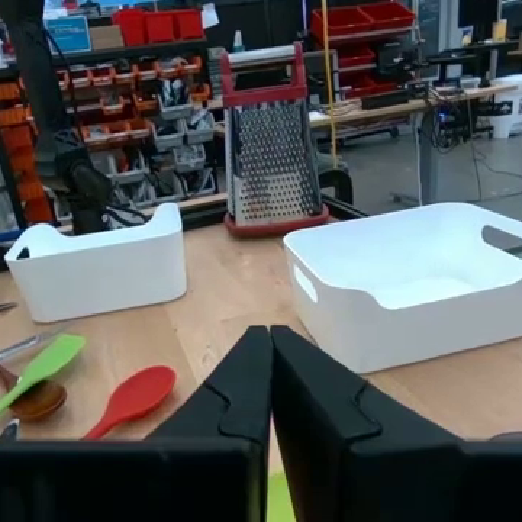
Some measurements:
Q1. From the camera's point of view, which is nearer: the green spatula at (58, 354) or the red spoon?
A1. The red spoon

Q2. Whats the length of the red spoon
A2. Around 72 millimetres

